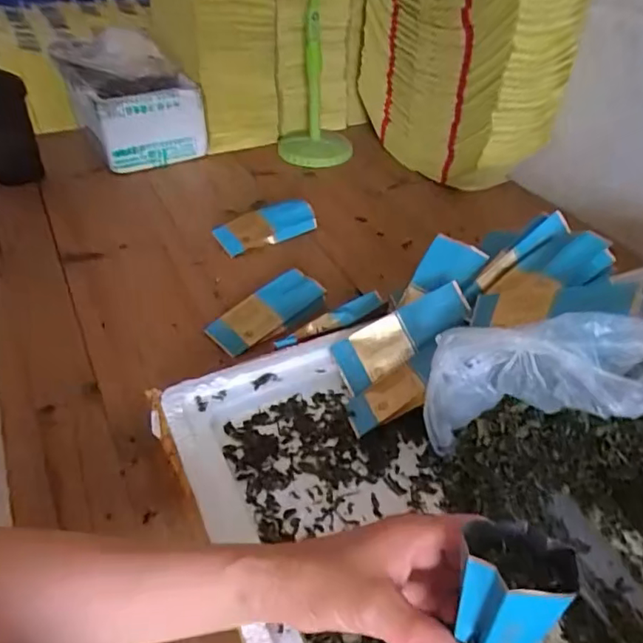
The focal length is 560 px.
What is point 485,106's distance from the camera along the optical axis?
72.3 cm

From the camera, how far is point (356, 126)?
1.027 metres

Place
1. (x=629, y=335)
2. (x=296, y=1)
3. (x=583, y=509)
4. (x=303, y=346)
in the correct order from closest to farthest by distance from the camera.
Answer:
(x=629, y=335) → (x=583, y=509) → (x=303, y=346) → (x=296, y=1)

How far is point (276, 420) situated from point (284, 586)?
20.0 cm

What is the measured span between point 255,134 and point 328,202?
232mm

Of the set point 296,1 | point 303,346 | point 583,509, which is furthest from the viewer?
point 296,1

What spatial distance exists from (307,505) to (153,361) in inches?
9.82

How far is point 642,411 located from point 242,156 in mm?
753

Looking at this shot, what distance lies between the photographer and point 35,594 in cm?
30.0

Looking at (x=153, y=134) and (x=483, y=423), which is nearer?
(x=483, y=423)

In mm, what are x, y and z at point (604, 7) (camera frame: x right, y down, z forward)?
(355, -391, 697)

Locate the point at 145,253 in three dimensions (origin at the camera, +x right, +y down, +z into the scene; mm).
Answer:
(-221, -84, 714)

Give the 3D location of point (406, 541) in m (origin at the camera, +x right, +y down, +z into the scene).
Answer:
(0.045, 0.116, 0.287)

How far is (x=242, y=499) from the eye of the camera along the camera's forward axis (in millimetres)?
417

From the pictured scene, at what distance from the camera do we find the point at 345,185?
85.5 cm

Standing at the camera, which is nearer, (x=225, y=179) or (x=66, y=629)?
(x=66, y=629)

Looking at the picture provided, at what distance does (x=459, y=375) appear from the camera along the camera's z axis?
39.9 cm

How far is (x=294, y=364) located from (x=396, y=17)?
22.98 inches

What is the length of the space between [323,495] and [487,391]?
14.7 centimetres

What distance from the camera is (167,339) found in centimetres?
58.6

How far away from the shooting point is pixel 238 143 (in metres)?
0.942

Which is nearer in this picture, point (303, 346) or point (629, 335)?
point (629, 335)

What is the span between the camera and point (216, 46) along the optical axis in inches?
33.18
